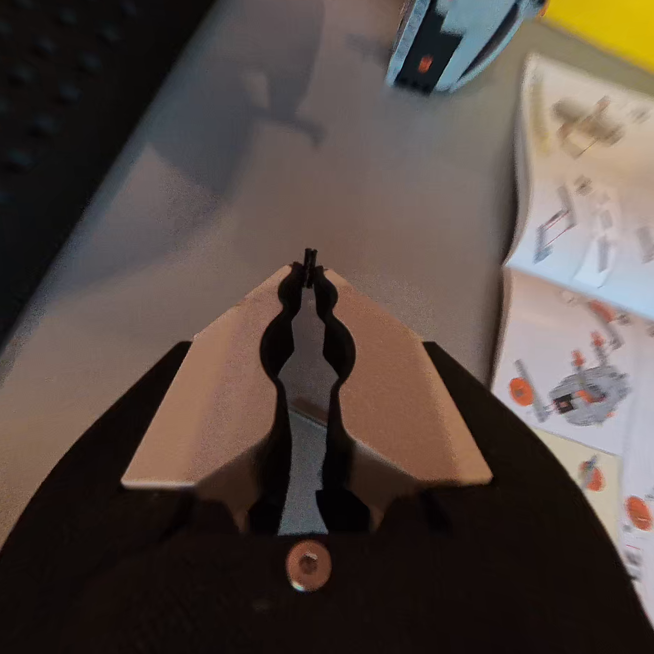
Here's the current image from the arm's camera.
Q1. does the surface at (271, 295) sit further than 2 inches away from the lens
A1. yes

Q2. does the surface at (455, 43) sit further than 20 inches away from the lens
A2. no

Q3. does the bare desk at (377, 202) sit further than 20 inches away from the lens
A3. no

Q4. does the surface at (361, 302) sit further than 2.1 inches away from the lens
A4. yes

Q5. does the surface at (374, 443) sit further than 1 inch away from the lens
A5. yes

